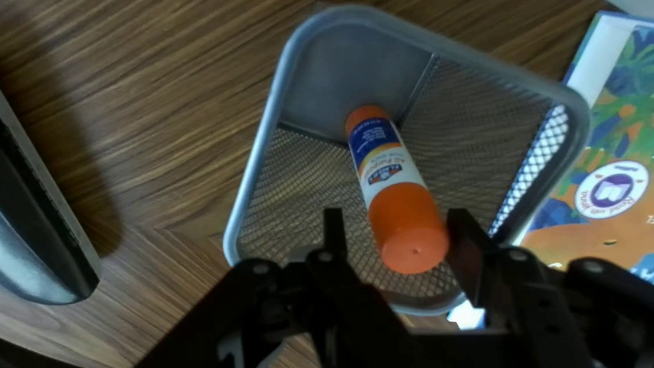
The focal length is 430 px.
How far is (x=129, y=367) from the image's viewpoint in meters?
0.345

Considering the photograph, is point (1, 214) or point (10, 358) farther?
point (10, 358)

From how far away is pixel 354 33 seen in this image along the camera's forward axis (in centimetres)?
21.4

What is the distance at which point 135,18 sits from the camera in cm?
20.2

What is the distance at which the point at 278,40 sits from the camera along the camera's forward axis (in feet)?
0.704

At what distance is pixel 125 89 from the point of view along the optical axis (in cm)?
22.1

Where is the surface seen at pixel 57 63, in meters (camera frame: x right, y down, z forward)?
(-0.134, -0.060, 0.210)

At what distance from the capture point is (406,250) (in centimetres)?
15.8

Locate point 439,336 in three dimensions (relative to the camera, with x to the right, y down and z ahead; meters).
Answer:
(0.025, 0.034, 0.095)

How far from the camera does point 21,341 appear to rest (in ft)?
1.049

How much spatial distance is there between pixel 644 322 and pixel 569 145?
0.185ft

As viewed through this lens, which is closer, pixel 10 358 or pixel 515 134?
pixel 515 134

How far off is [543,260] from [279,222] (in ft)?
0.548

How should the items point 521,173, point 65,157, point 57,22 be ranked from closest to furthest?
point 57,22 < point 65,157 < point 521,173

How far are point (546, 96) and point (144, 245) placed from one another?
0.248m

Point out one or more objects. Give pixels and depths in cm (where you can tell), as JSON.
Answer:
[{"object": "grey mesh container", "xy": [258, 153]}, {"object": "glue stick", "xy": [386, 164], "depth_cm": 18.3}]

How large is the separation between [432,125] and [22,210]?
0.226 meters

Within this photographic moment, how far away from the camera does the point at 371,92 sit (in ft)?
0.762
